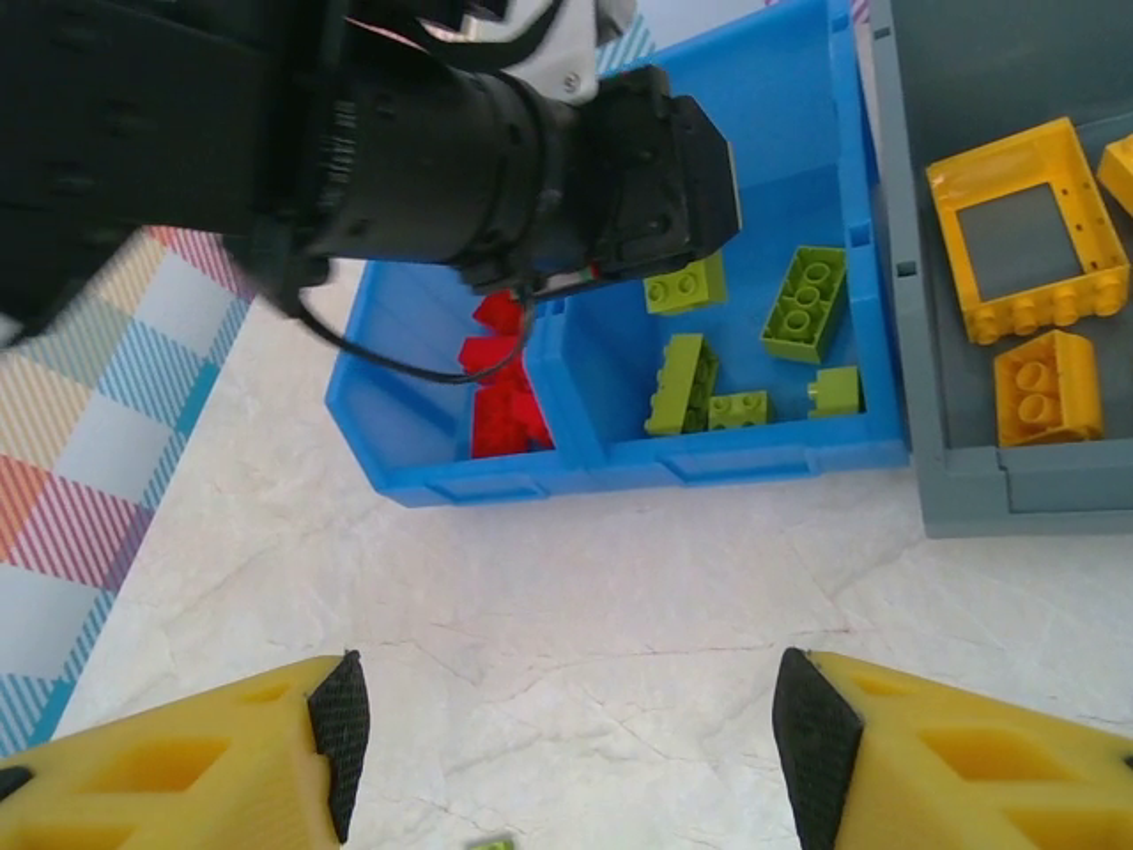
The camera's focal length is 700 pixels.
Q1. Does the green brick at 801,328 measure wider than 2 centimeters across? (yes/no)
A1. Yes

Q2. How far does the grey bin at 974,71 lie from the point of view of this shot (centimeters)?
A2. I'd say 35.3 centimeters.

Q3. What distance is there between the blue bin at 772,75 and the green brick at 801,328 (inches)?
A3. It comes to 5.8 inches.

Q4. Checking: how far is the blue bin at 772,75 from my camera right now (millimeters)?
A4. The depth is 391 millimeters.

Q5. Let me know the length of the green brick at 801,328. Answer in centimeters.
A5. 6.8 centimeters end to end.

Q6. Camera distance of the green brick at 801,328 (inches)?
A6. The green brick at 801,328 sits about 14.8 inches away.

